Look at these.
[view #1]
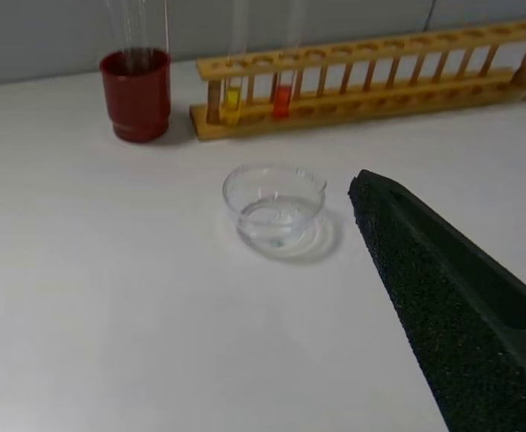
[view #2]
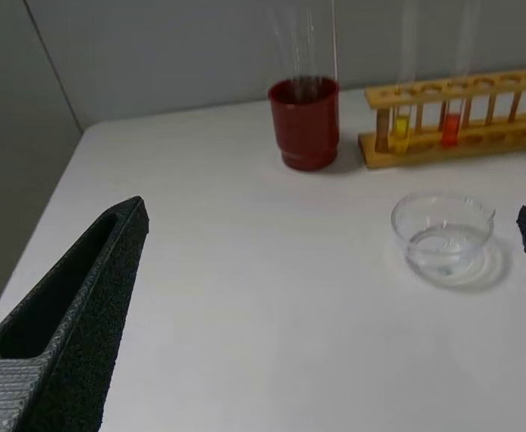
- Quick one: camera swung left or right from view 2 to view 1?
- Right.
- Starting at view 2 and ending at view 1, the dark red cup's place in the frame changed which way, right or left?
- Left.
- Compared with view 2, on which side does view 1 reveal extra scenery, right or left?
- Right.
